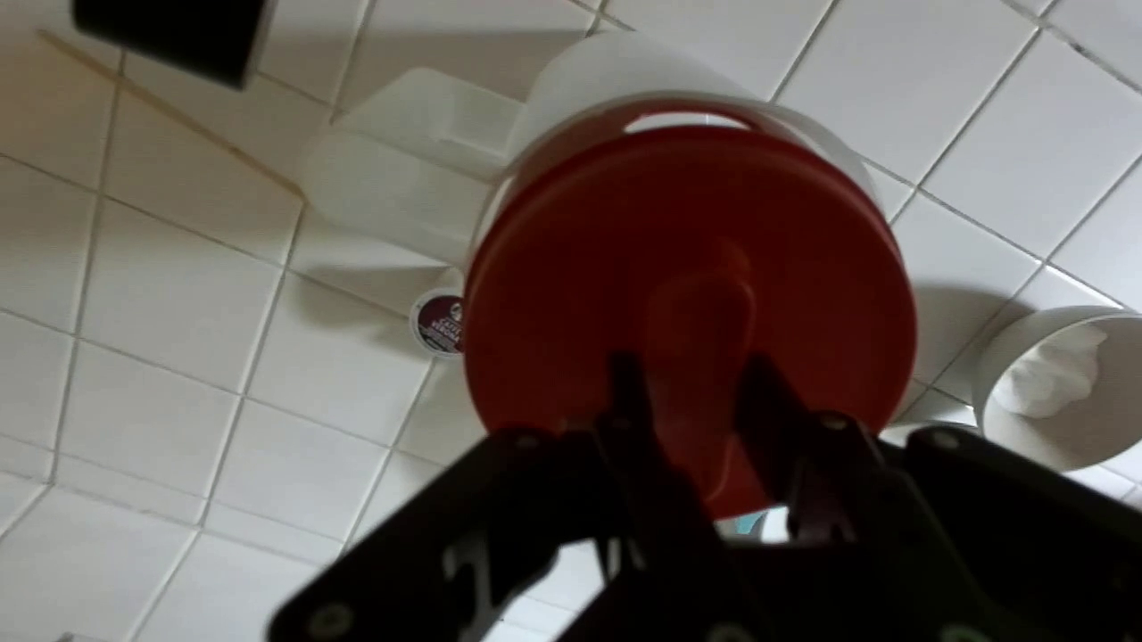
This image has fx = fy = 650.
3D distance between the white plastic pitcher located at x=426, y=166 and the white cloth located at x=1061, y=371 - 44.9cm.
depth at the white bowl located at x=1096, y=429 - 45.2cm.
